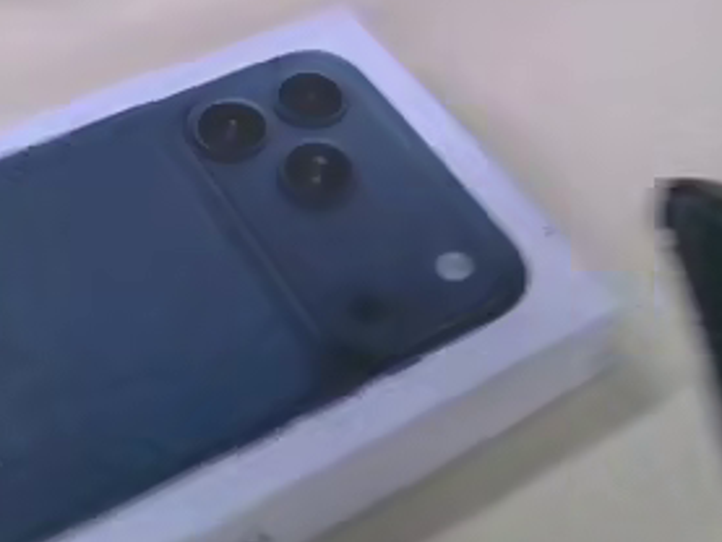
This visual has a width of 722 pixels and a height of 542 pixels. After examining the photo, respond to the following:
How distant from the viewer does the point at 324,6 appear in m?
0.26

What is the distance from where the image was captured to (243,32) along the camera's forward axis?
0.811ft

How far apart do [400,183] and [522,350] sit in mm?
39

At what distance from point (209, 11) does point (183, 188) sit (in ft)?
0.25

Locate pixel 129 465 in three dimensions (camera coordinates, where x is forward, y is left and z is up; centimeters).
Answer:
(16.6, 3.7, -3.1)

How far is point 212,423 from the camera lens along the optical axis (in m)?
0.17

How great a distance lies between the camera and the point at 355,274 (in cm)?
18.9

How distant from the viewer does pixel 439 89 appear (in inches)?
9.39

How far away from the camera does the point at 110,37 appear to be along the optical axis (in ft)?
0.80

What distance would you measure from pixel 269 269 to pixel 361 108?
0.05 metres

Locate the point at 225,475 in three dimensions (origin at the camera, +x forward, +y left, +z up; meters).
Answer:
(0.169, 0.022, -0.033)

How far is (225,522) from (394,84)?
10.0 cm

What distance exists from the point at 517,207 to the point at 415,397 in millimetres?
45

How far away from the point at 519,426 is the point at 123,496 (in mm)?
69

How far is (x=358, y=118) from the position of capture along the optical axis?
21.1cm

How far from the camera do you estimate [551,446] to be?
186 mm

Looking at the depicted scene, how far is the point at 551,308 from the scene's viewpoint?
0.19m

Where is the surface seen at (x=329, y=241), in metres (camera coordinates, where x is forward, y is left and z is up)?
(0.192, 0.006, 0.006)
